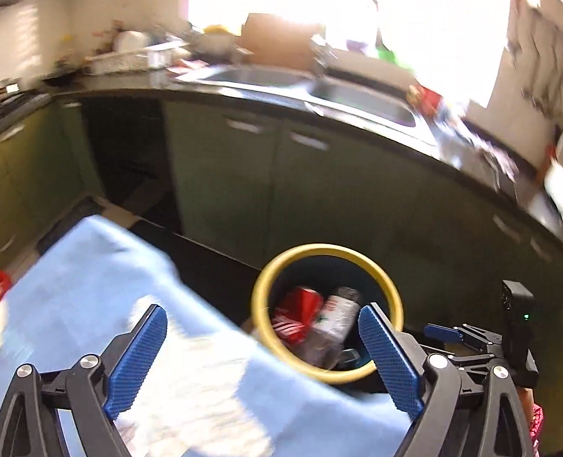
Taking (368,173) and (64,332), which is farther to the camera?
(368,173)

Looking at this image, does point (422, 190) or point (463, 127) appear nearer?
point (422, 190)

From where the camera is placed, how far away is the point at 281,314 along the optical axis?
43.3 cm

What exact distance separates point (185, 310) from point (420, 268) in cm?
73.0

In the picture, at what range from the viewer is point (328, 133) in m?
0.59

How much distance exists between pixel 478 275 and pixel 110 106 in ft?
4.80

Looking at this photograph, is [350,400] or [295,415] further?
[350,400]

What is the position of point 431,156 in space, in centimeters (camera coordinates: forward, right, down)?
(51.2, 35.2, -17.0)

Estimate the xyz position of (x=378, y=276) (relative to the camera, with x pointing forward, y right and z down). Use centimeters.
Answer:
(40.9, 16.6, 7.9)

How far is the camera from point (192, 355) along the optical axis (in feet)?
0.80

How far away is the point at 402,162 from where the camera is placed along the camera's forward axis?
56.0cm

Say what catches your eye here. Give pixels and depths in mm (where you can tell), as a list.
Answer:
- clear plastic bottle [339, 315]
- dented red soda can [295, 311]: 430 mm
- yellow-rimmed dark bin [391, 294]: 382 mm
- sink [346, 94]: 842 mm
- blue-clothed table [95, 277]: 278 mm

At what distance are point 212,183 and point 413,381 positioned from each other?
2.824ft

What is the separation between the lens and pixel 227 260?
3.687 feet

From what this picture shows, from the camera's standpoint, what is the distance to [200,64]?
854 millimetres

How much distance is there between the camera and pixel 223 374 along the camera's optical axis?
23.4 cm

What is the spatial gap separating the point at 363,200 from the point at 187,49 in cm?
109.9

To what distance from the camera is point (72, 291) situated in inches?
10.01
